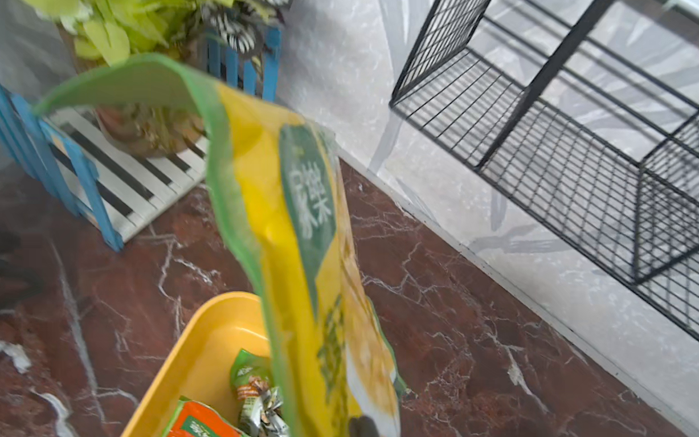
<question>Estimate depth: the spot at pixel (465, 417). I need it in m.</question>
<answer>It's about 0.473 m away.</answer>
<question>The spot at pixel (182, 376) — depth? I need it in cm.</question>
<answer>Estimated at 39.8 cm.</answer>
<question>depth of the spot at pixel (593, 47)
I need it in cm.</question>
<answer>Around 38.5 cm.</answer>
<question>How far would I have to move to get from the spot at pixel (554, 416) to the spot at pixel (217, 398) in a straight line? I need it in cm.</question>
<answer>Around 41.8 cm, point to point.</answer>
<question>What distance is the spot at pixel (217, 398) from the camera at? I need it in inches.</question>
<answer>About 16.1 in.</answer>
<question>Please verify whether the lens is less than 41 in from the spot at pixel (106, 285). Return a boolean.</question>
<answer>True</answer>
